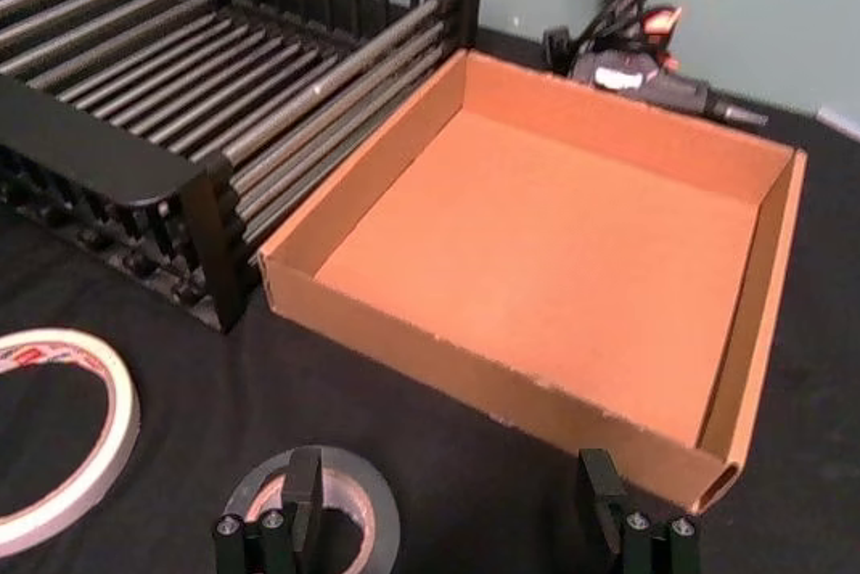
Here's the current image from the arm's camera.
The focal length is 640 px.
Input: Give me the width of the brown box, please. Measure in centimetres. Leave out the unit.
Output: 20.1
Input: For the log: distance between the white tape located at (8, 534) and the brown box located at (558, 251)? Measure in centimetres. Leave out the unit.
Output: 26.0
Input: which of the white tape located at (8, 534) and the brown box does the camera see from farther away
Output: brown box
